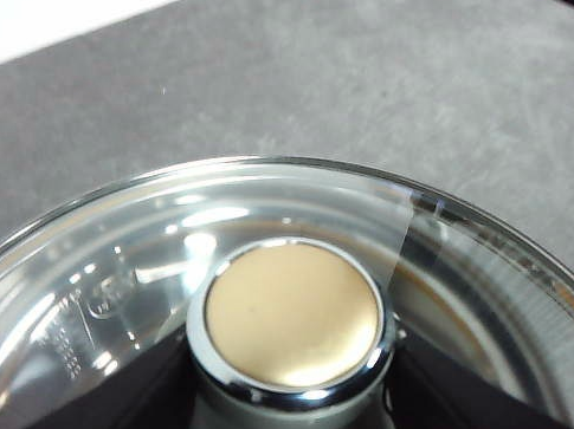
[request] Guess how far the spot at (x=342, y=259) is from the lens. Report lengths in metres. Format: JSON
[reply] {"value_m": 0.113}
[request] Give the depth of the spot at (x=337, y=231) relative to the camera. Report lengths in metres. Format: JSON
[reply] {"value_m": 0.222}
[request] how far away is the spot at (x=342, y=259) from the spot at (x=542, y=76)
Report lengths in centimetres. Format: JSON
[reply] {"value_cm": 61.9}
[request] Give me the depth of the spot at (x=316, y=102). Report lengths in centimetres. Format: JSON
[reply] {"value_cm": 56.9}
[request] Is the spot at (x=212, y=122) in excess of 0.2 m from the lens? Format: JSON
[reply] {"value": true}
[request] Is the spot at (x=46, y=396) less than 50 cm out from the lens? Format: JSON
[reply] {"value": true}
